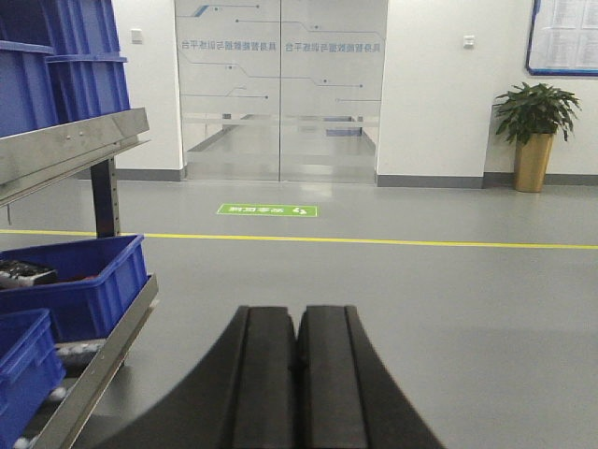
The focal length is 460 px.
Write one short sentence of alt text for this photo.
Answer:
A dark gripper points across a grey floor, with blue bins on a rack at left and a potted plant at right.
Out of the point at (76, 301) and the point at (200, 400), which is closer in?
Answer:
The point at (200, 400).
depth check: the metal rack at (79, 151) vs the point at (134, 136), which is farther
Answer:
The point at (134, 136).
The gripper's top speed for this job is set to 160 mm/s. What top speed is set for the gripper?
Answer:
160 mm/s
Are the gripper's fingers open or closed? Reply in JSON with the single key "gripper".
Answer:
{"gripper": "closed"}
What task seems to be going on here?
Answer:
No clear task; possibly moving near storage shelves
